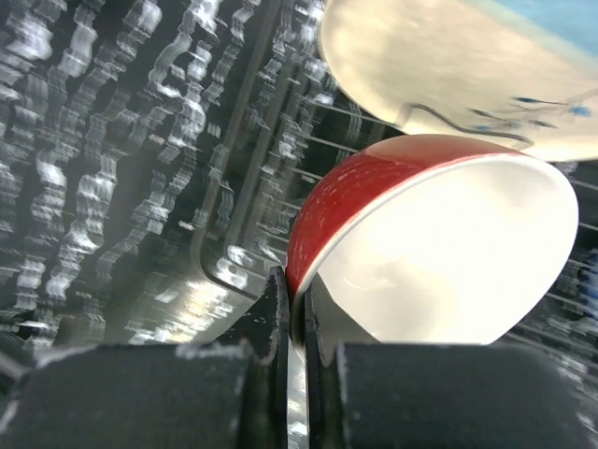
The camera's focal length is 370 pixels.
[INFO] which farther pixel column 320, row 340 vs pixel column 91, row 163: pixel column 91, row 163
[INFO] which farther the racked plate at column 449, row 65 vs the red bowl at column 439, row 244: the racked plate
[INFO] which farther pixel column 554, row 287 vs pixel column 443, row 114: pixel column 554, row 287
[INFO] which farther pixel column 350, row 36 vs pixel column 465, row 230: pixel column 350, row 36
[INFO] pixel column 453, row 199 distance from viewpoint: 16.1cm
